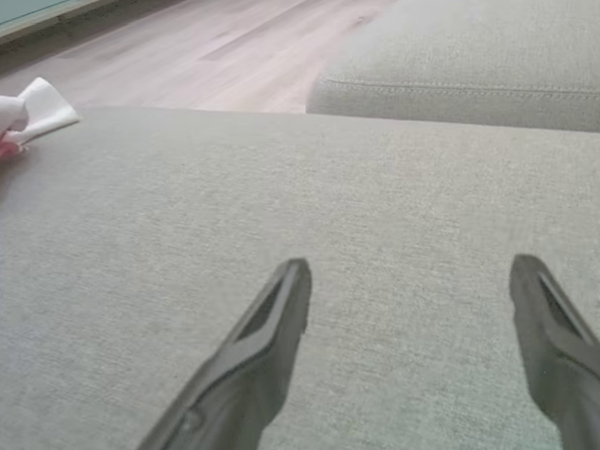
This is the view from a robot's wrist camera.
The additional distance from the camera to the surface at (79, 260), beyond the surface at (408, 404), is 12.1 centimetres.
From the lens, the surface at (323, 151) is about 33.8 centimetres away.
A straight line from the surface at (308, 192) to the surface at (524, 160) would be 13.1 centimetres long.
